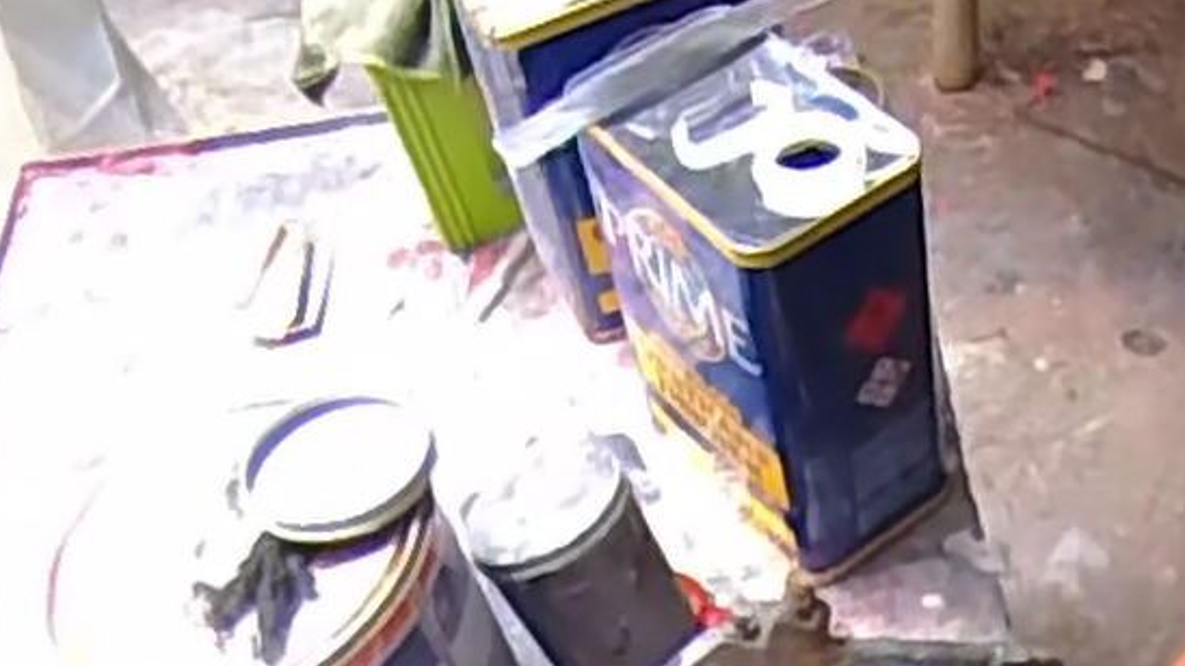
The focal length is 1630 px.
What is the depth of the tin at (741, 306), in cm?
83.9
